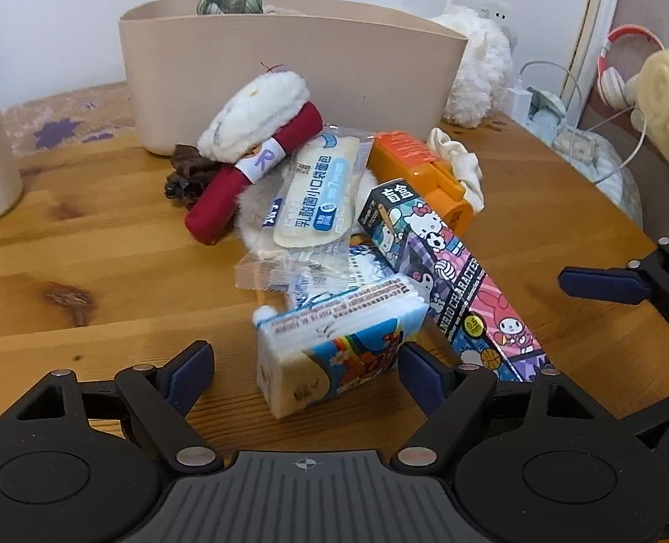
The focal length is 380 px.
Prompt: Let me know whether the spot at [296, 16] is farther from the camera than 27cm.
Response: nope

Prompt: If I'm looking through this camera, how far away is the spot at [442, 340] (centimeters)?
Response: 18.5cm

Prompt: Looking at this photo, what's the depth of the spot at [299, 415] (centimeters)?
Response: 15.1cm

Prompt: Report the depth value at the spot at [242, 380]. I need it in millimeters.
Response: 158mm

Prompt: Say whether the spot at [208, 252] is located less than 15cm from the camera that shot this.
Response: nope

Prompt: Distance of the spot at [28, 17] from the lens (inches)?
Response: 11.3in

